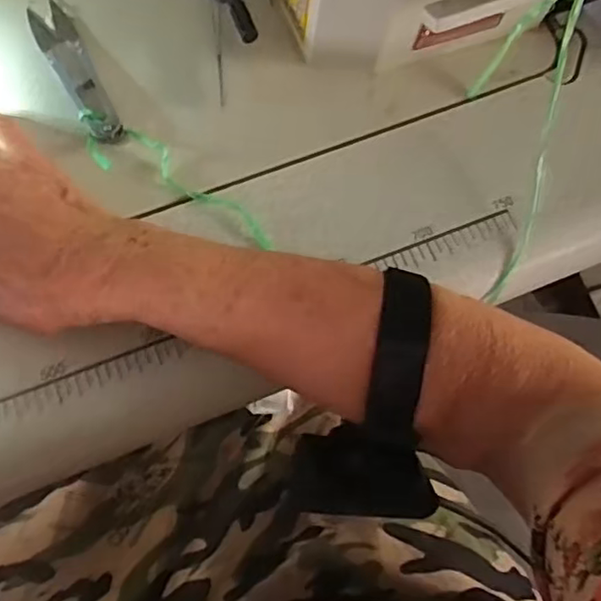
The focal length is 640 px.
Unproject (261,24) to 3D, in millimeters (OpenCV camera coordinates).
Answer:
(-22, -159, 360)

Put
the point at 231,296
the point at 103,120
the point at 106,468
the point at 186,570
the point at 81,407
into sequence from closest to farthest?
1. the point at 231,296
2. the point at 81,407
3. the point at 103,120
4. the point at 186,570
5. the point at 106,468

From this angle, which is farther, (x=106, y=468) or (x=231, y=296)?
(x=106, y=468)

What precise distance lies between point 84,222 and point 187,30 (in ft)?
0.475

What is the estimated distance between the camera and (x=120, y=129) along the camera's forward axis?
1.094 feet

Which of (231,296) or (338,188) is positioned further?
(338,188)

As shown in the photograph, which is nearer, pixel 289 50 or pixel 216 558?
pixel 289 50

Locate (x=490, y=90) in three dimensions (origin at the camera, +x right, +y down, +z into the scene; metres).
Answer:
(0.107, -0.120, 0.363)

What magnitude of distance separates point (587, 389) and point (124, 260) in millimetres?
195

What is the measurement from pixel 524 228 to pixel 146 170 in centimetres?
20.1

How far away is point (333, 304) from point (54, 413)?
0.143 metres

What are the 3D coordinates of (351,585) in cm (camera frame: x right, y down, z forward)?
(3.4, 19.4, 45.1)

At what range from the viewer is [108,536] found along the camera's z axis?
526mm

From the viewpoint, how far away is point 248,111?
0.350m

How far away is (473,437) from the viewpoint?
282mm

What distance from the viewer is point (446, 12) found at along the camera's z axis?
0.291m

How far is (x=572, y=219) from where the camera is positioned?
347 millimetres

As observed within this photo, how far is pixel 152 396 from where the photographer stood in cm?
30.6

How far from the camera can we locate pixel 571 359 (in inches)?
10.77

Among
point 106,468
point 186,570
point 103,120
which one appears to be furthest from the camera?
point 106,468

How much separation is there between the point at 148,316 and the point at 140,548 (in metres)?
0.318

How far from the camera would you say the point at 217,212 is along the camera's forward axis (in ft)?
1.089

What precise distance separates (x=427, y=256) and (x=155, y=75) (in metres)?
0.181
